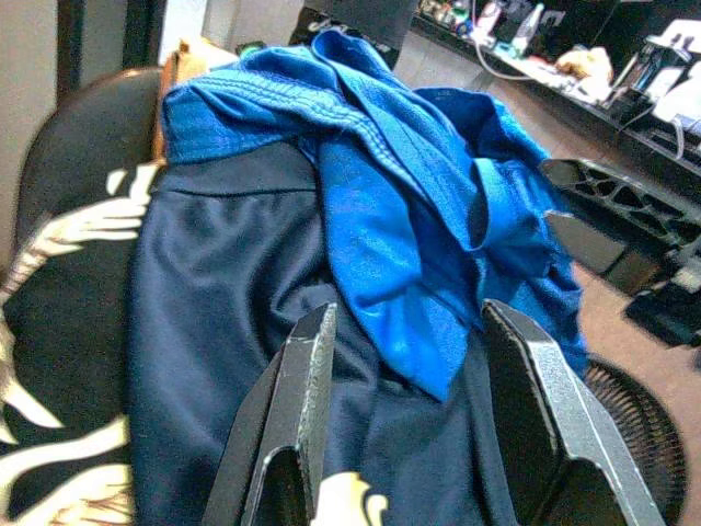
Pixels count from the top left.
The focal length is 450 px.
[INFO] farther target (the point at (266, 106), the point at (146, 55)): The point at (146, 55).
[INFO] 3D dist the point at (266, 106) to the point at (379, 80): 3.4in.
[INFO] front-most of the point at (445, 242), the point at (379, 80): The point at (445, 242).
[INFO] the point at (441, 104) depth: 11.8in.
